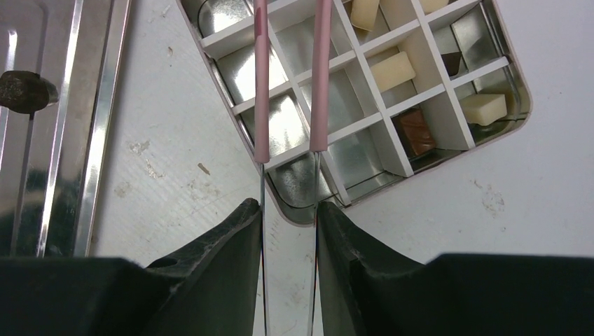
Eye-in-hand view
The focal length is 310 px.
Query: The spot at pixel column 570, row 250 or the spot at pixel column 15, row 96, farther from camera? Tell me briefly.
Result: The spot at pixel column 570, row 250, it's more distant.
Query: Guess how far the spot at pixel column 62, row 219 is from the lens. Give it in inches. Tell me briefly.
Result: Looks like 9.8 inches.
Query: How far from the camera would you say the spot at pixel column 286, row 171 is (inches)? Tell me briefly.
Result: 9.8 inches or so.
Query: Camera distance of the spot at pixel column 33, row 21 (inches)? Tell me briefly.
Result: 9.1 inches or so.
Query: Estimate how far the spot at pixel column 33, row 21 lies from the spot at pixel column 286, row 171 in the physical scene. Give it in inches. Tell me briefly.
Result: Estimated: 8.9 inches.
